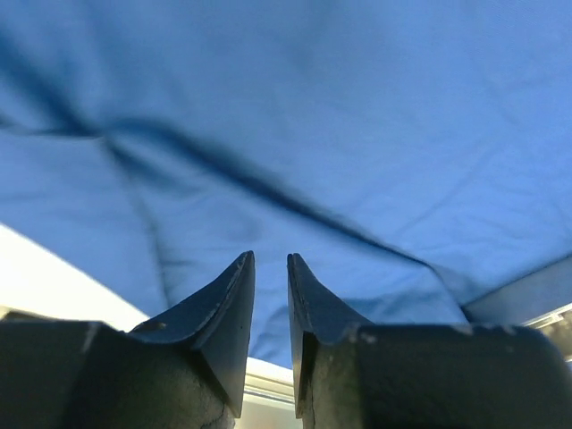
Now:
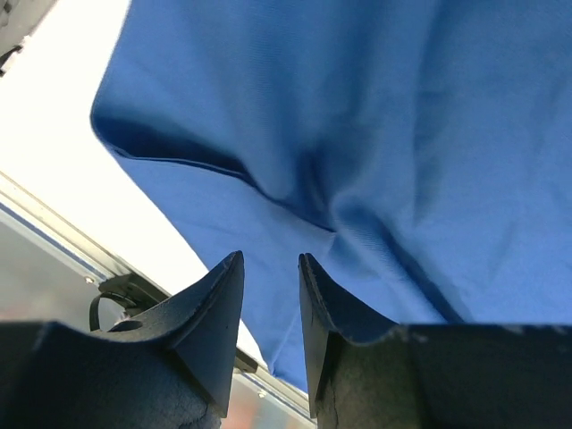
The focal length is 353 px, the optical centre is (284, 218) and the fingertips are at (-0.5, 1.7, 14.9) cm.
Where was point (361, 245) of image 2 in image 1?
[170, 162]
